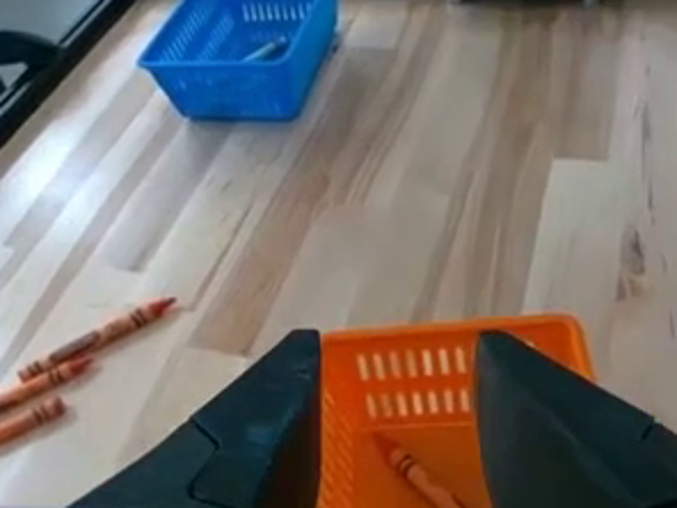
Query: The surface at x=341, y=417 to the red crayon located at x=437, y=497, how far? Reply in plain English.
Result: approx 5.3 cm
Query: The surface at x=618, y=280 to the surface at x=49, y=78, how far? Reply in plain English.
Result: approx 47.3 cm
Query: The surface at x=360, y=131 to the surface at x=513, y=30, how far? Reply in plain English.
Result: approx 15.3 cm
